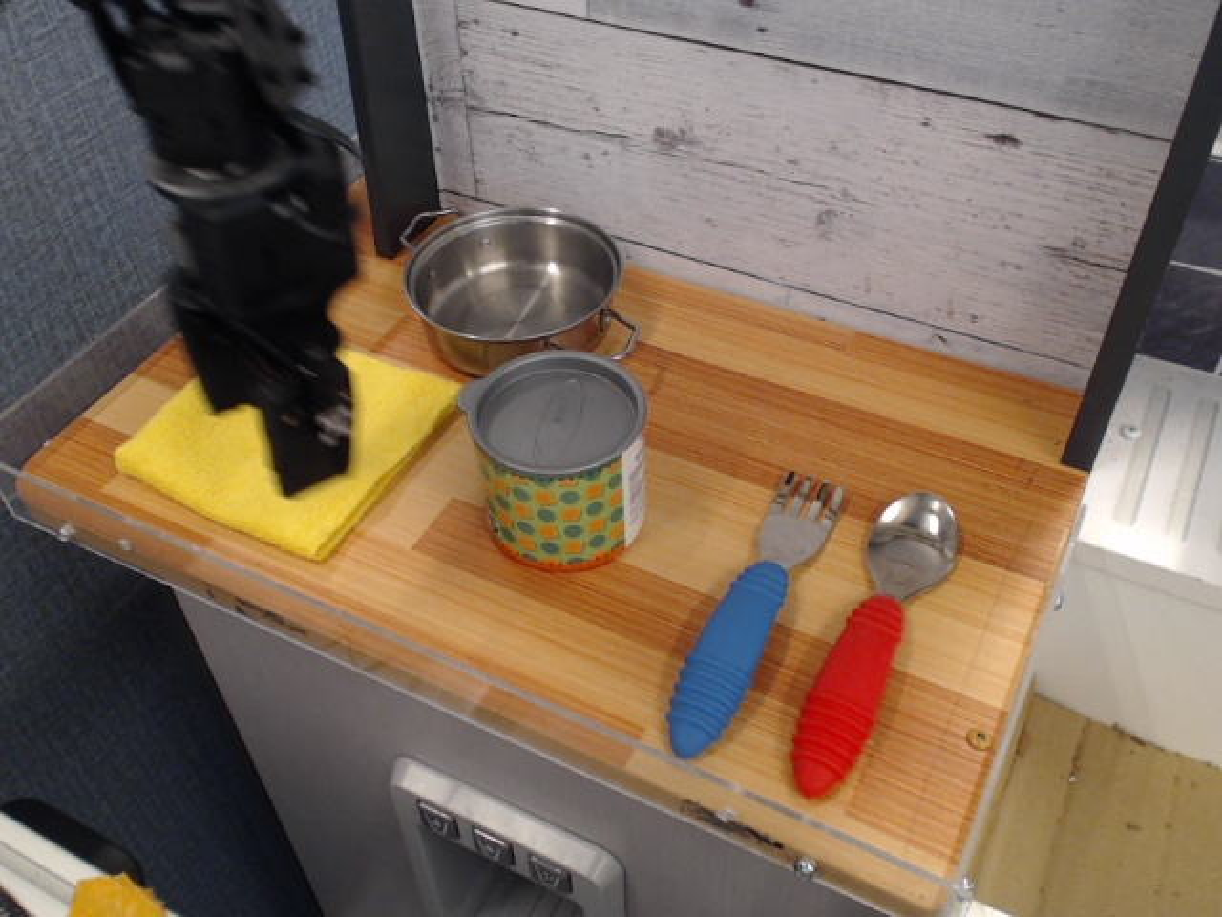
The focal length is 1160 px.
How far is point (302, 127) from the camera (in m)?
0.359
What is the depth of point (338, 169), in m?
0.357
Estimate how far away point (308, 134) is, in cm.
35.5
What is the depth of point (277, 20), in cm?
32.6
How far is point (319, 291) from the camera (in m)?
0.368
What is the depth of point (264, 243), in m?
0.354
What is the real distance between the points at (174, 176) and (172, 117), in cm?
1.6
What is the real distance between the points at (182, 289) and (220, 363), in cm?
3.2
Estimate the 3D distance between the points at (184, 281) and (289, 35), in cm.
10.3
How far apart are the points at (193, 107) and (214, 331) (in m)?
0.103
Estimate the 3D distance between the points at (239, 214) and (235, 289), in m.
0.024
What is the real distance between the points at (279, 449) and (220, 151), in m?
0.094
